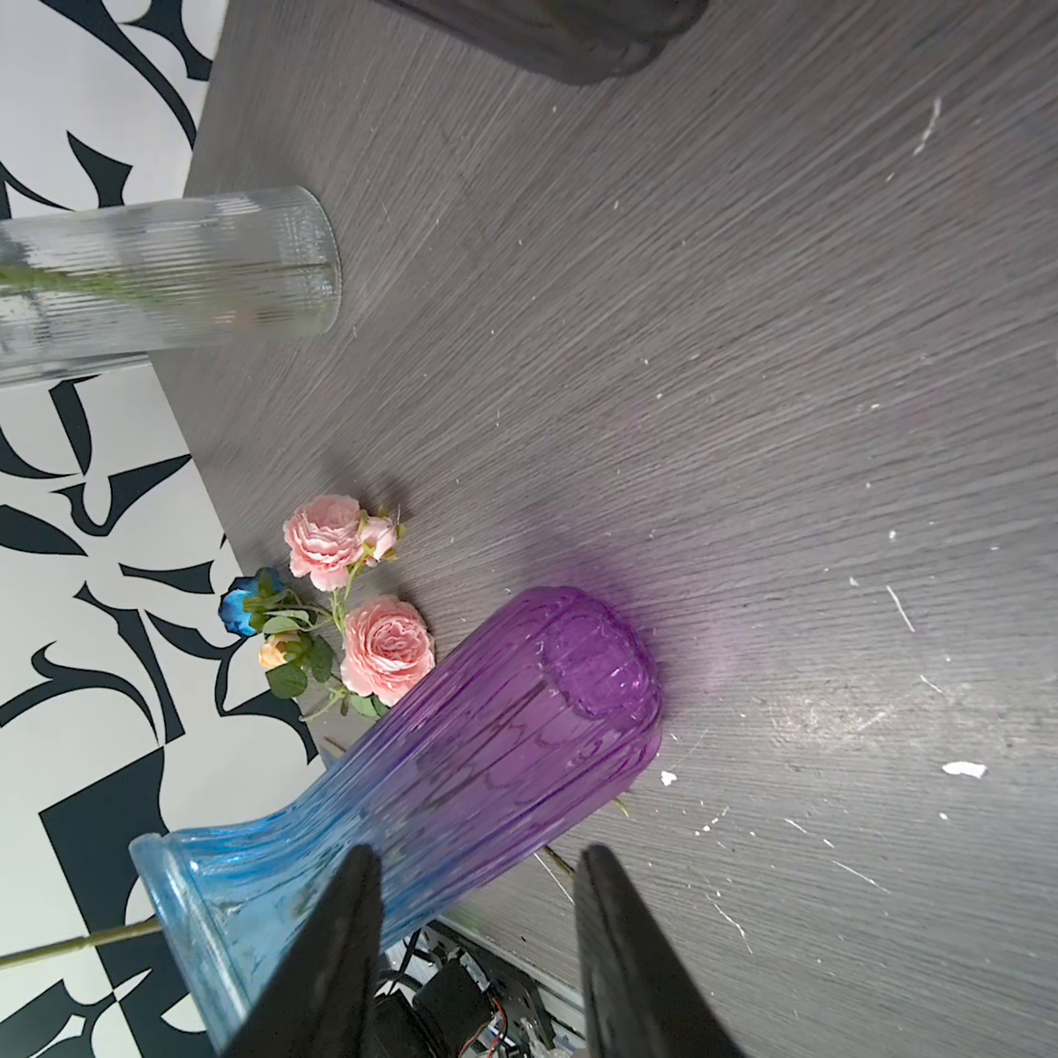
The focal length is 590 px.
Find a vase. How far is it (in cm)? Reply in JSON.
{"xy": [463, 784], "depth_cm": 24.1}
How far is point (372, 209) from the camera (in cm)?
34.8
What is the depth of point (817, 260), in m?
0.190
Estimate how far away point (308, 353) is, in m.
0.463
